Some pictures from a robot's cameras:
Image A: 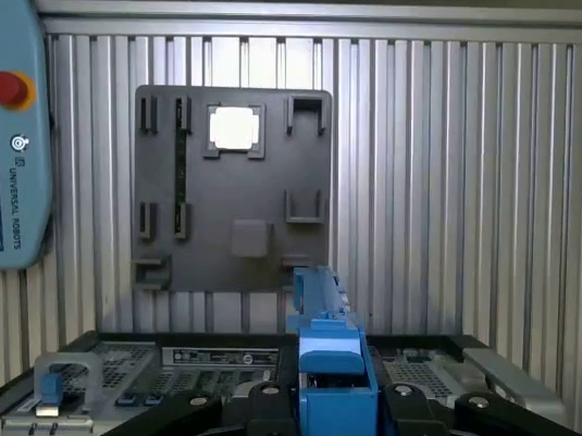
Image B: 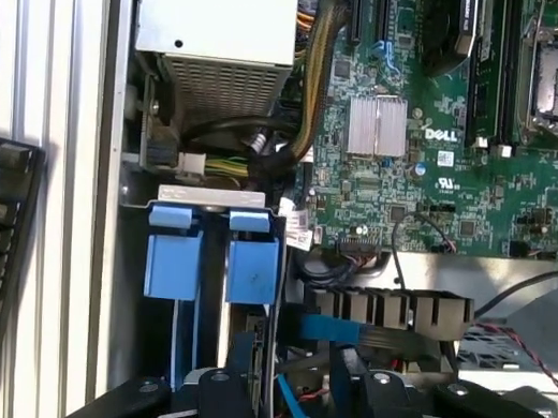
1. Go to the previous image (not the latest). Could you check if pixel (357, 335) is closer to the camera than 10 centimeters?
No
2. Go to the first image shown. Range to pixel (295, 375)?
It's 12.7 centimeters away.
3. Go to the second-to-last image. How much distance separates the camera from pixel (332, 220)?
Roughly 46.6 centimeters.
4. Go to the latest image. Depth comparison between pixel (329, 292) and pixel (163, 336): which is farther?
Pixel (329, 292) is the farther one.
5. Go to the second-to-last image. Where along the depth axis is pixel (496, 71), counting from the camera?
47.0 centimeters from the camera.
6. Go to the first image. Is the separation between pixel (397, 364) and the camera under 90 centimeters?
Yes
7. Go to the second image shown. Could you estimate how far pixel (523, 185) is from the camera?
I'd estimate 34.8 centimeters.
